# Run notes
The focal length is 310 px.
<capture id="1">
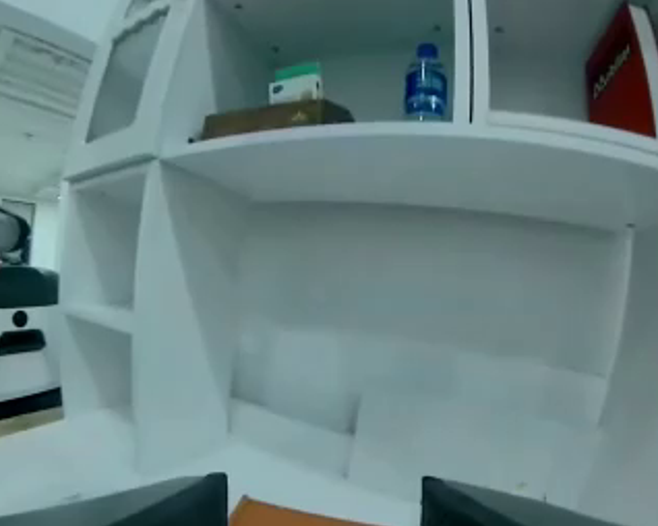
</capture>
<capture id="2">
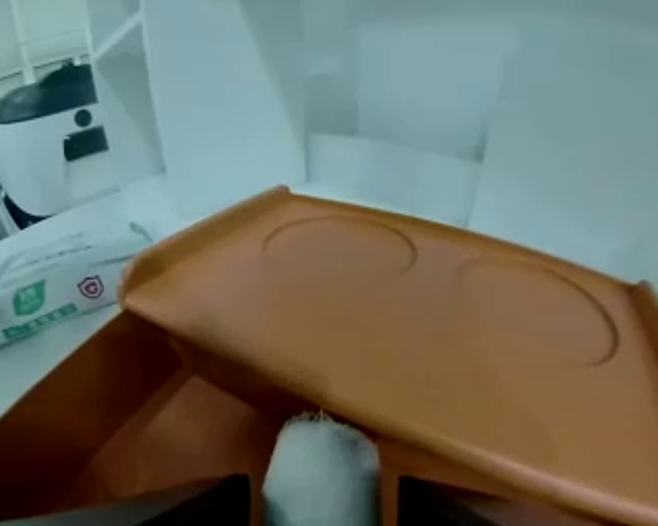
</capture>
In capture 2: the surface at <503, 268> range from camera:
15.4 centimetres
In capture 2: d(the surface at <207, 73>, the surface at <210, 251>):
30.3 centimetres
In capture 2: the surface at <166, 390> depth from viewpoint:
15.1 centimetres
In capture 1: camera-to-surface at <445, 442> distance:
43.6 centimetres
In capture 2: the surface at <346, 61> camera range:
48.4 centimetres
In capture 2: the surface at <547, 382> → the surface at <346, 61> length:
54.2 centimetres
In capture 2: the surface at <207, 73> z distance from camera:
34.6 centimetres
